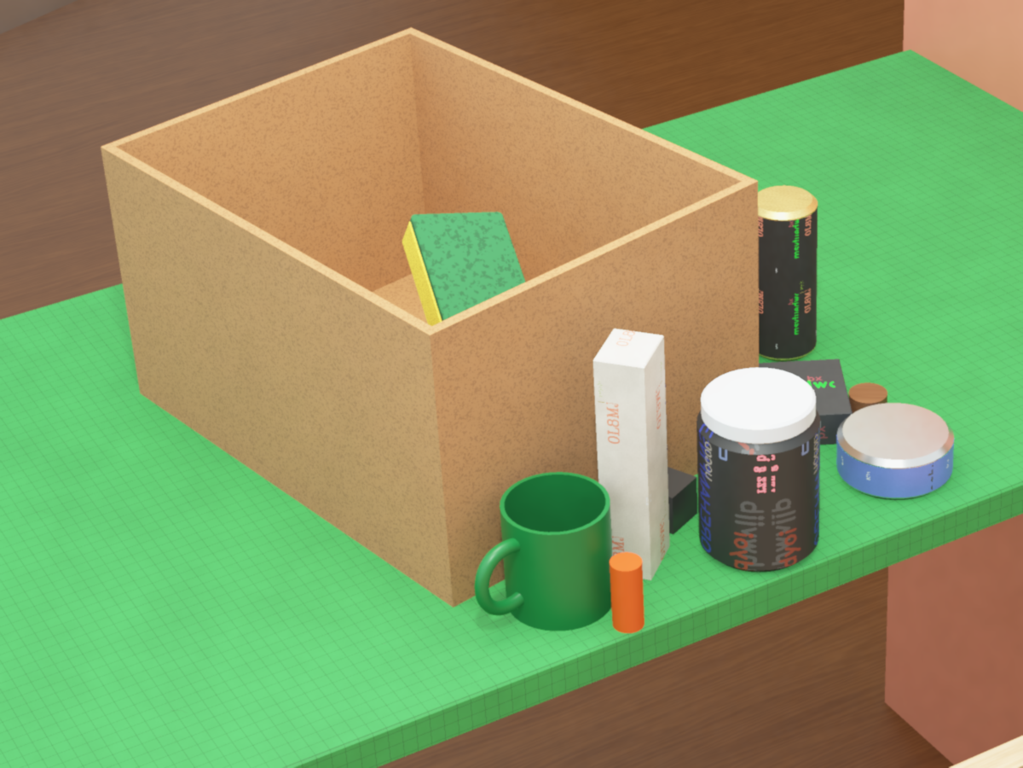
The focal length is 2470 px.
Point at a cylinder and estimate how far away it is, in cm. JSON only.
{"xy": [627, 592], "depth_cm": 166.5}
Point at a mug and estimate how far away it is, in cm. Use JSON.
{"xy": [551, 562], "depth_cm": 165.9}
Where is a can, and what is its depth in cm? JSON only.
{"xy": [894, 451], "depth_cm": 179.0}
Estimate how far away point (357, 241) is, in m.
2.069
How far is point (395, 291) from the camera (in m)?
2.099
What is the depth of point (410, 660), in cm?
167.2
